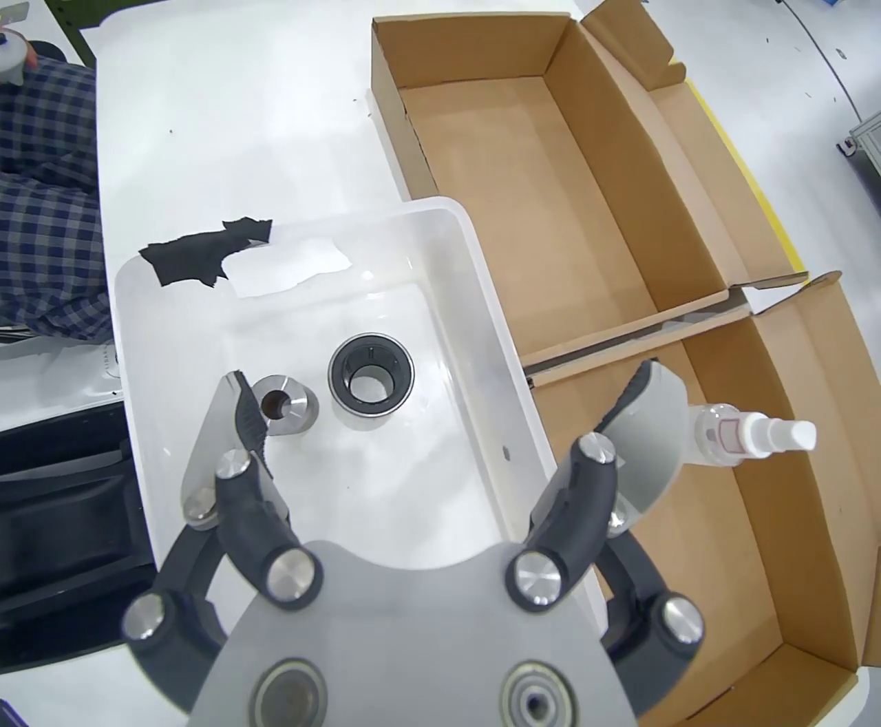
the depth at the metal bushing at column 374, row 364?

From the viewpoint of this photo, the metal bushing at column 374, row 364 is 231 millimetres away.

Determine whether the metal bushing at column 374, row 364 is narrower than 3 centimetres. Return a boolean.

false

